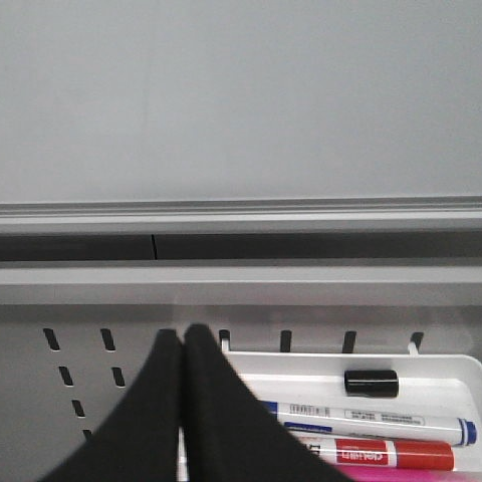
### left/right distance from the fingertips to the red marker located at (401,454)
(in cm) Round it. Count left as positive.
-12

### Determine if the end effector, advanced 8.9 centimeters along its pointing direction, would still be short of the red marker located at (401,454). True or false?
true

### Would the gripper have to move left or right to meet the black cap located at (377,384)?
right

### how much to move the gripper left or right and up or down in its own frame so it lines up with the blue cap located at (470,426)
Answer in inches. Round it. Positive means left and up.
-7, -5

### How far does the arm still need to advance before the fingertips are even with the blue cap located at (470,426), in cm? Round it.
13

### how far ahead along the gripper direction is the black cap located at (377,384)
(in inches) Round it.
6

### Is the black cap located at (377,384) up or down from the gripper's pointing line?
down

